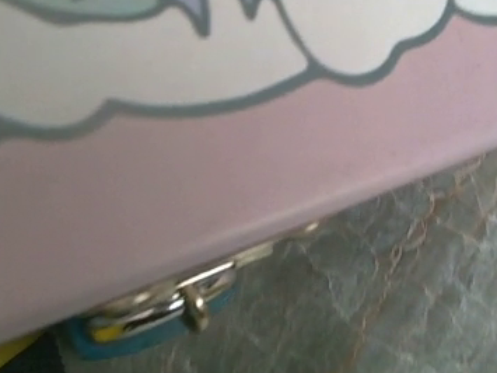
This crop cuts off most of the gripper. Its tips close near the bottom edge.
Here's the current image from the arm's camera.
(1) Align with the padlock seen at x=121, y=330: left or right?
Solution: Left.
